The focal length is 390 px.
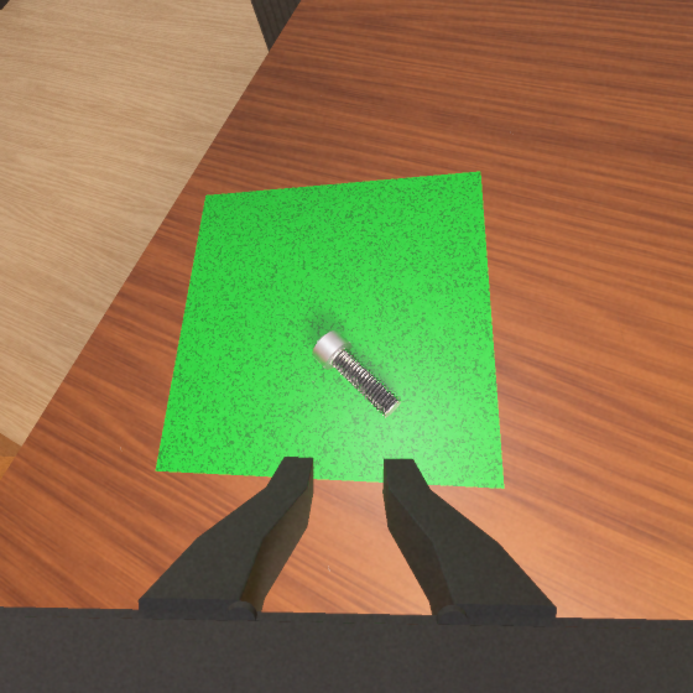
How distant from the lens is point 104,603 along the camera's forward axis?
0.320 metres

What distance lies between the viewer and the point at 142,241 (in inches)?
51.05

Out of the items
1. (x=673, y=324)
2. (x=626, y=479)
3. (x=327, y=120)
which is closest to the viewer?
(x=626, y=479)

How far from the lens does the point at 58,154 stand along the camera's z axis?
4.938ft

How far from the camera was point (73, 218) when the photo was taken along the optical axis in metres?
1.385

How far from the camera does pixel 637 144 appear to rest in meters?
0.364

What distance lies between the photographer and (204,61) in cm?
152.4

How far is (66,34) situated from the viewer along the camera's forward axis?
5.725 ft

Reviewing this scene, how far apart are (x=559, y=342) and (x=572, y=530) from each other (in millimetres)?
142

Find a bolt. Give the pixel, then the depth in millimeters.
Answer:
(359, 376), 317 millimeters

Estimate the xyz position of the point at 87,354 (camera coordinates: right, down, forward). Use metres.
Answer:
(-0.265, 0.008, 0.399)

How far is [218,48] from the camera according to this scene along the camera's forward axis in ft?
5.028

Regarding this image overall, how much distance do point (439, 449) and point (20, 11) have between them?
2.816 m

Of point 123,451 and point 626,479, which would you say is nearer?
point 626,479

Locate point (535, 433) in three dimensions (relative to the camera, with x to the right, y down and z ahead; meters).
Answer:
(0.147, 0.068, 0.304)

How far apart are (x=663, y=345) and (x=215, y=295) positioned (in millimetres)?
394

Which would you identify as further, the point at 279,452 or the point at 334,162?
the point at 334,162

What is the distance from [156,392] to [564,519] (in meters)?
0.359
